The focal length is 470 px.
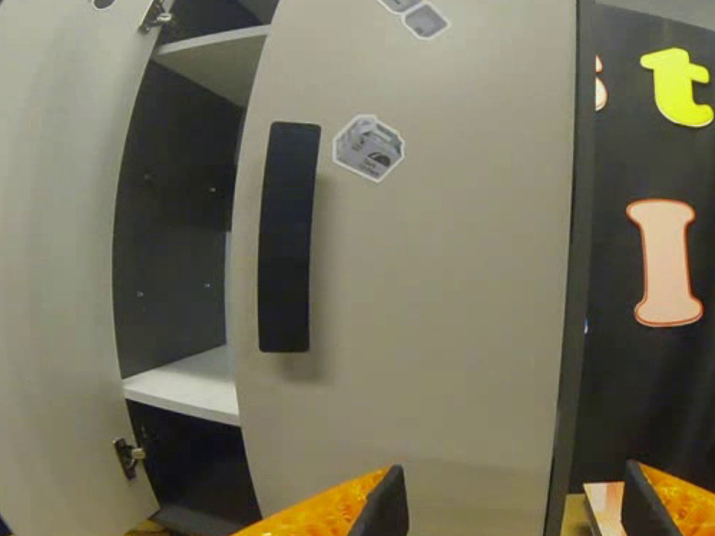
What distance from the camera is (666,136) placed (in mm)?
848

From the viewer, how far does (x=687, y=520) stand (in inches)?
3.12

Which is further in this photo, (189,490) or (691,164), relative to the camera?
(691,164)

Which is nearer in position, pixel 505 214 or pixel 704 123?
pixel 505 214

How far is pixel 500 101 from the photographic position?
348 mm

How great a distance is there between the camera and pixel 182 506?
537 millimetres

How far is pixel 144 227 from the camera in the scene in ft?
1.880

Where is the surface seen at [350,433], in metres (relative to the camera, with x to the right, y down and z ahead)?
(-0.014, 0.158, 0.368)

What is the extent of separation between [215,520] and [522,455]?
435mm

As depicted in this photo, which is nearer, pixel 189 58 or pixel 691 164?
pixel 189 58

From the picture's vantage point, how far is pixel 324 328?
0.365 metres

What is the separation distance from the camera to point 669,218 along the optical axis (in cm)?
82.4

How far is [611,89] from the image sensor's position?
88.3cm

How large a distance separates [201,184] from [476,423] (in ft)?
1.907

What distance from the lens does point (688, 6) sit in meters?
0.891

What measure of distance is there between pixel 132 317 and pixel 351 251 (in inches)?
14.35

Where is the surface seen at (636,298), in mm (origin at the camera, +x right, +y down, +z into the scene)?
(580, 74, 819)

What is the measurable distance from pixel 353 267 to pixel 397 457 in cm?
18.9

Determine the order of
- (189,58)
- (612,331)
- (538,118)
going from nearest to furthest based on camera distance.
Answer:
1. (538,118)
2. (189,58)
3. (612,331)

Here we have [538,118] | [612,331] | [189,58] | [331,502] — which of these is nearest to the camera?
[331,502]

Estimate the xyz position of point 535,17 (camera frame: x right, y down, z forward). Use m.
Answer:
(0.142, -0.267, 0.340)

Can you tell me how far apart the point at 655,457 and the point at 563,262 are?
0.827m

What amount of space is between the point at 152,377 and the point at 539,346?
19.12 inches
